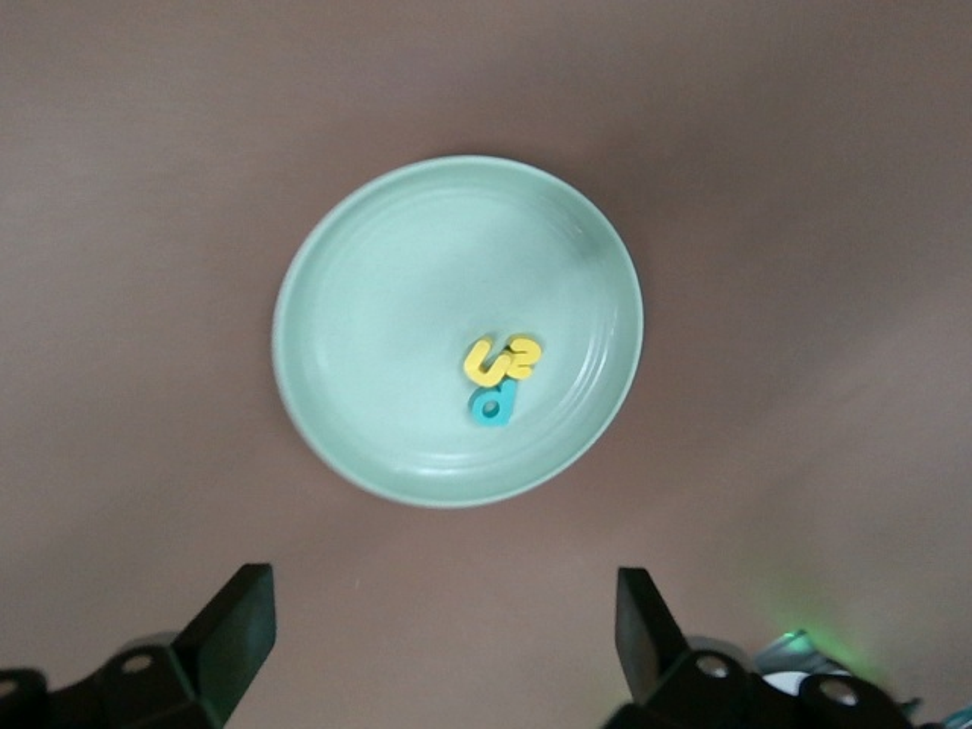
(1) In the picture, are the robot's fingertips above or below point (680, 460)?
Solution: below
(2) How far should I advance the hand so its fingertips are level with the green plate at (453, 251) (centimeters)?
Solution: 16.8
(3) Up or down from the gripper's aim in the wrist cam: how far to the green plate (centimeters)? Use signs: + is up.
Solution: 10.4
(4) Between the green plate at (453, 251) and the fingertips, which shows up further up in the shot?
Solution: the green plate at (453, 251)
